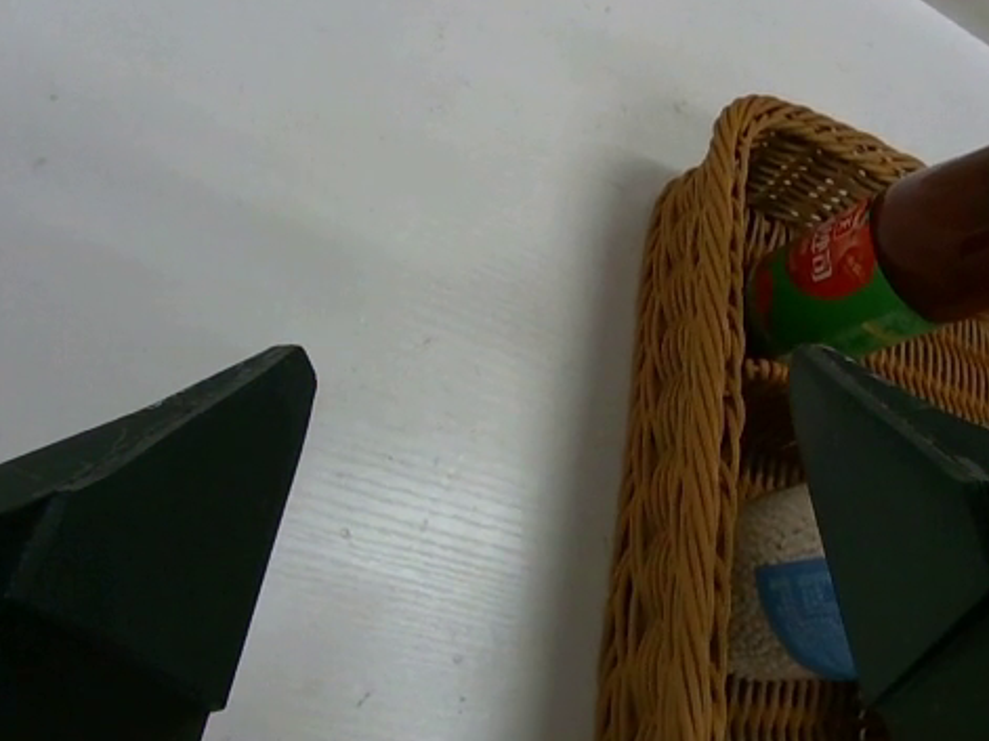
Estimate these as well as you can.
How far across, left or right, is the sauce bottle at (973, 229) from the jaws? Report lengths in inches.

Right: 5.0 inches.

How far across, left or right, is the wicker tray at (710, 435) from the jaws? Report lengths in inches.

Right: 1.8 inches.

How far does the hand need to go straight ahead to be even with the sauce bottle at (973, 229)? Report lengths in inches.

~3.3 inches.

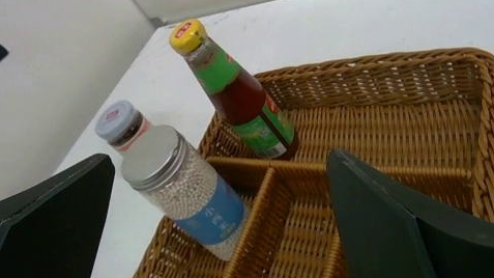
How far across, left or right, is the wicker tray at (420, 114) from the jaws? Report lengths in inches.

Right: 7.5 inches.

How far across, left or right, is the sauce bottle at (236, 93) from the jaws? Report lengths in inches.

Right: 0.4 inches.

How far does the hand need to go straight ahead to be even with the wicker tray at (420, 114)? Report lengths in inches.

~6.5 inches.

